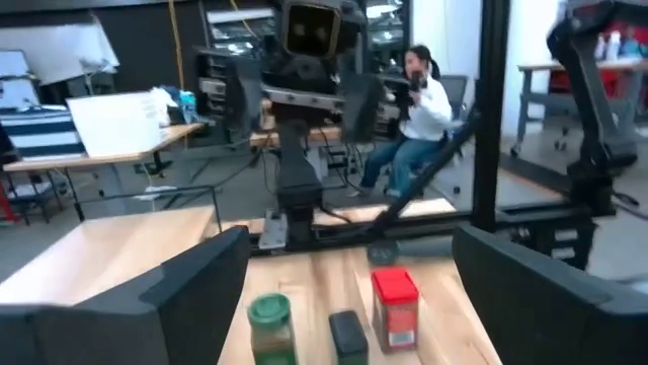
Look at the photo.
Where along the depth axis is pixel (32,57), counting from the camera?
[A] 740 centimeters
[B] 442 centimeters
B
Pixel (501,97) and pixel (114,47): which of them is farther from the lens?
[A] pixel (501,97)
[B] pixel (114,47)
B
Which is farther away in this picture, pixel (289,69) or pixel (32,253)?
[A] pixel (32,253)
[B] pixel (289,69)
A
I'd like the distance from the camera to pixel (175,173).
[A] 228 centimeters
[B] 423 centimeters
B
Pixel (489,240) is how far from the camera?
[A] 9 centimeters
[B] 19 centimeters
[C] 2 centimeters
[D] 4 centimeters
A
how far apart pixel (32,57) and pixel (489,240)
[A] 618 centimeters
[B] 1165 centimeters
A
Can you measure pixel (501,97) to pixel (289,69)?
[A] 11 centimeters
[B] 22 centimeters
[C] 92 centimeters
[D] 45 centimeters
D
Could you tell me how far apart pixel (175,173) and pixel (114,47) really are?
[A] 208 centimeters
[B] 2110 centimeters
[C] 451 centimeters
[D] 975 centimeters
A
